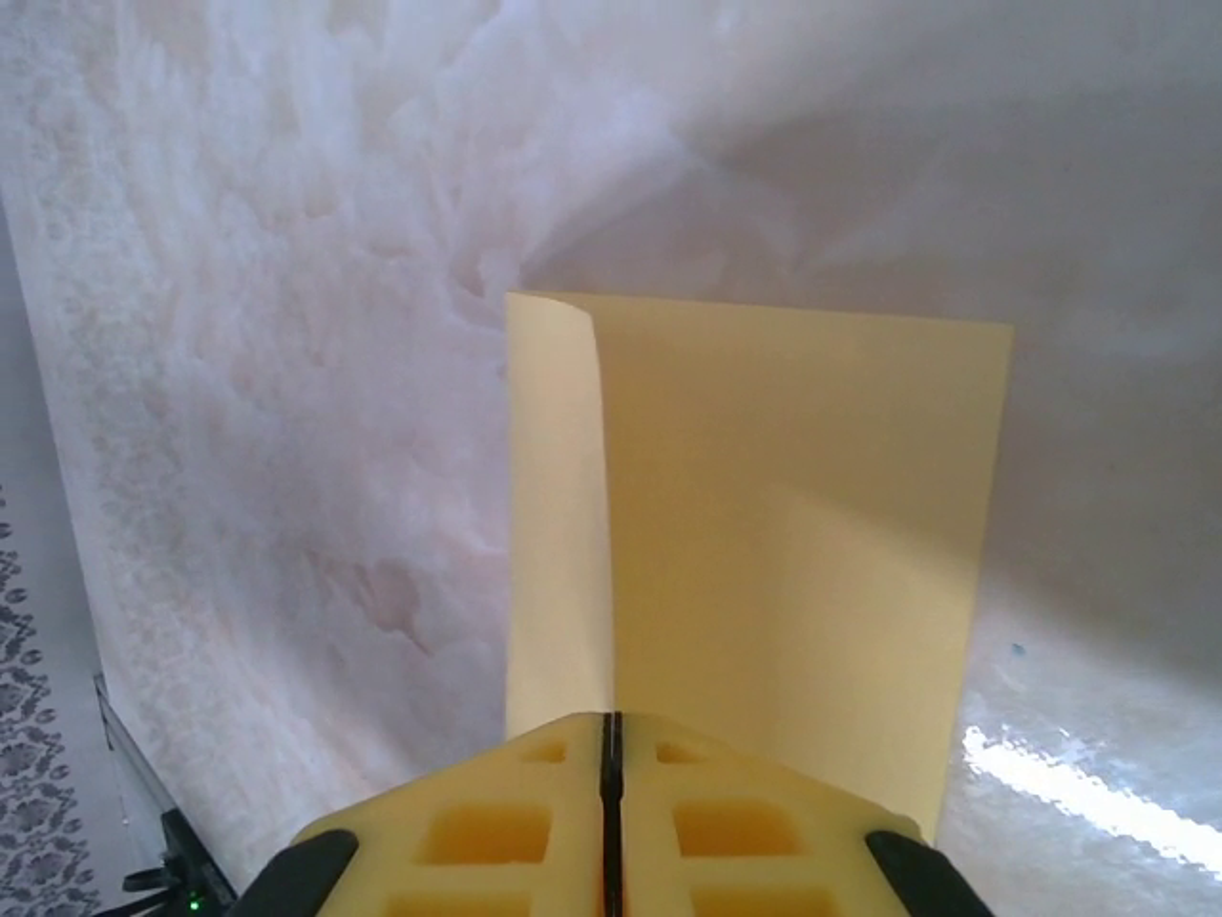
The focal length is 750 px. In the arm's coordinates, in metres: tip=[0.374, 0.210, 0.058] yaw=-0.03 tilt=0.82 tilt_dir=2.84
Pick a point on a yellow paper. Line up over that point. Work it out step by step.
Yellow paper: at (799, 463)
Going straight down, the gripper lands at: (809, 633)
Gap right in the picture ≈ -0.004 m
Gap up in the picture ≈ 0.028 m
Picture right, in the arm's axes = (cos(yaw), sin(yaw)) = (cos(-0.03), sin(-0.03)) = (1.000, -0.030)
Picture up, in the arm's axes = (-sin(yaw), cos(yaw)) = (0.030, 1.000)
Move = gap right · picture right + gap up · picture up = -0.004 · (1.000, -0.030) + 0.028 · (0.030, 1.000) = (-0.003, 0.028) m
Goal = tip + move = (0.374, 0.210) + (-0.003, 0.028) = (0.371, 0.238) m
Distance to move = √((-0.003)² + 0.028²) = 0.028 m
Already lined up (within 0.02 m)? 0.028 ≥ 0.02, so no
